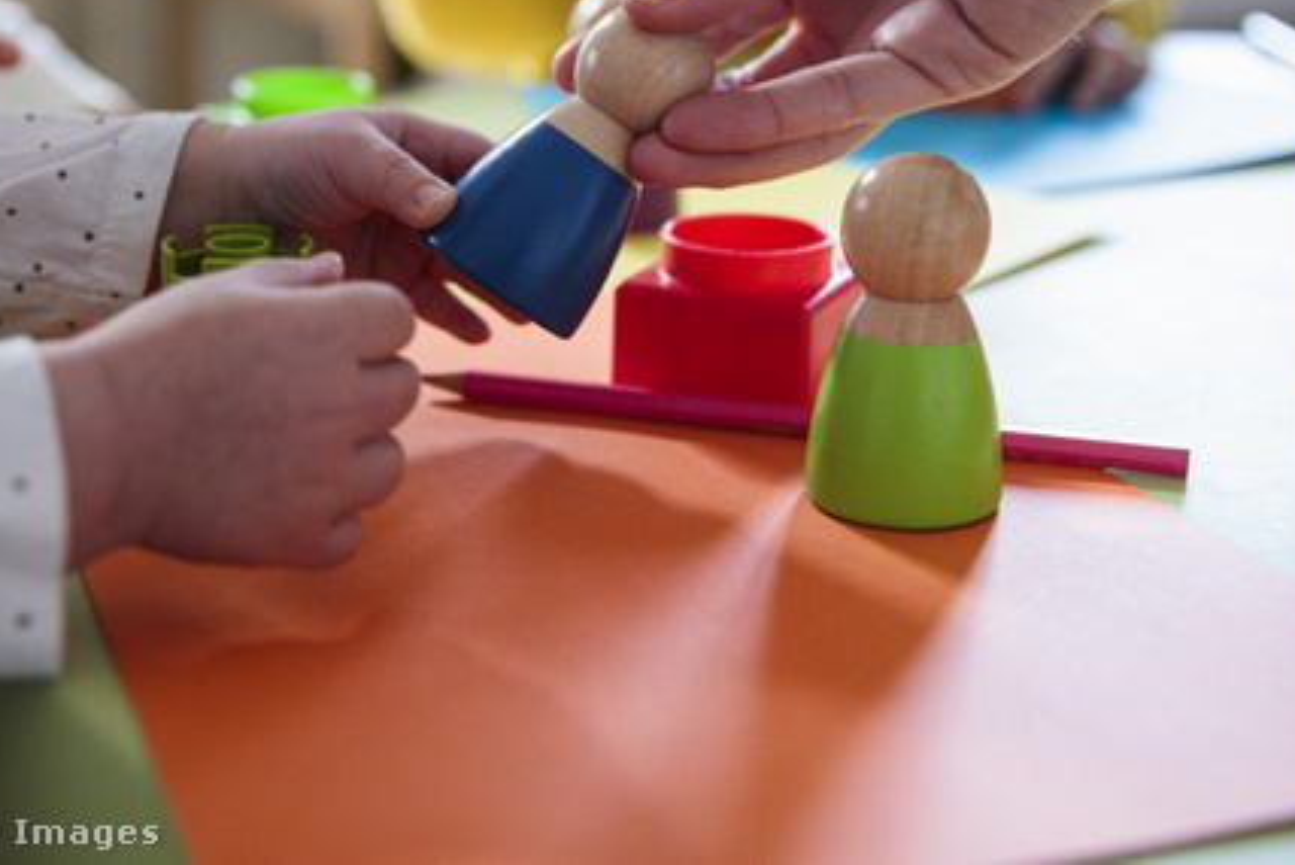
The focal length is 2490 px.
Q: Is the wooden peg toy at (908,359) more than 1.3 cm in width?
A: yes
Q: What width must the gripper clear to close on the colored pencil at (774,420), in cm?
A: Approximately 0.7 cm.
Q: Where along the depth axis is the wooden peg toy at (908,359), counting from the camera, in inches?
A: Roughly 19.4 in.
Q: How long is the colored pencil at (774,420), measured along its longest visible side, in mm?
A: Around 166 mm, longest side.
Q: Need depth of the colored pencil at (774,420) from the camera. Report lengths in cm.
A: Depth: 54.0 cm.
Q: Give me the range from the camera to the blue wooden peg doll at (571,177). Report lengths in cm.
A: About 51.5 cm from the camera.
